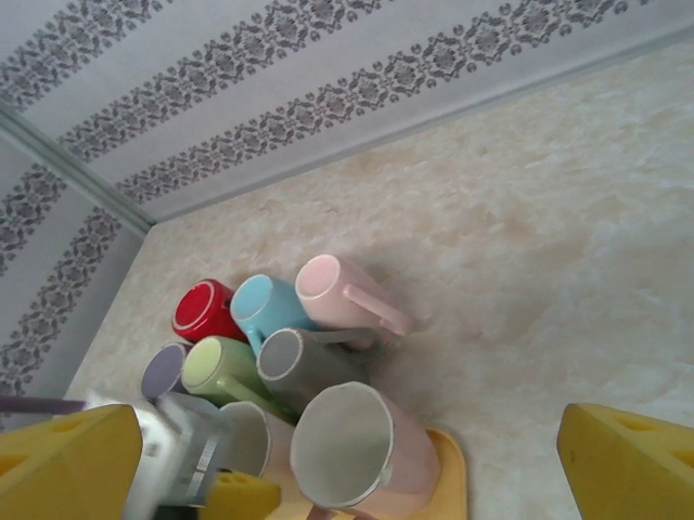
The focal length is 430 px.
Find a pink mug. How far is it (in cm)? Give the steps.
Position in the image: (341, 297)
Endpoints: (330, 328), (373, 280)
Size in the image = √((373 - 330)² + (328 - 280)²) = 64 px
Real size ≈ 6.5 cm
Depth = focal length · real size / size in the image = 430 · 6.5 / 64 = 43.7 cm
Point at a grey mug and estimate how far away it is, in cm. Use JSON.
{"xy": [299, 363], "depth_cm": 36.9}
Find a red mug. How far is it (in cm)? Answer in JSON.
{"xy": [201, 316], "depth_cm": 50.8}
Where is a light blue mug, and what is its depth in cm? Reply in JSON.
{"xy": [266, 306], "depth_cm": 43.2}
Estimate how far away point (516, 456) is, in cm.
33.4
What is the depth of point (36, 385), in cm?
76.1
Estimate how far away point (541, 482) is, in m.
0.316
